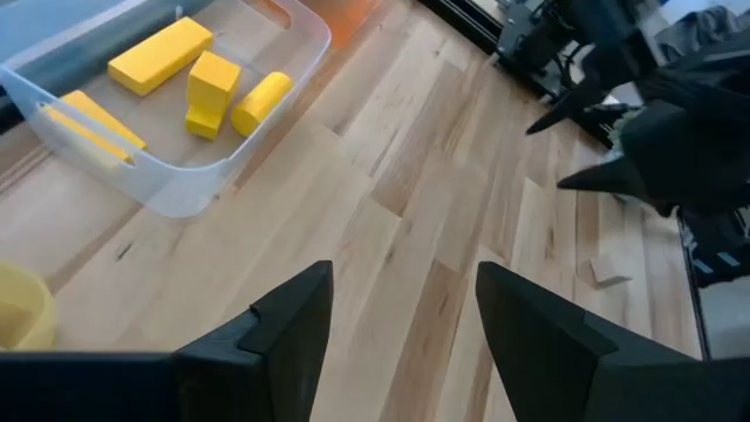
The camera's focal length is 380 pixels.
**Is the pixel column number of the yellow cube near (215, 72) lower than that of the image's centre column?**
Yes

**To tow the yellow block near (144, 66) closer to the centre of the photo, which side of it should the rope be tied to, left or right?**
Right

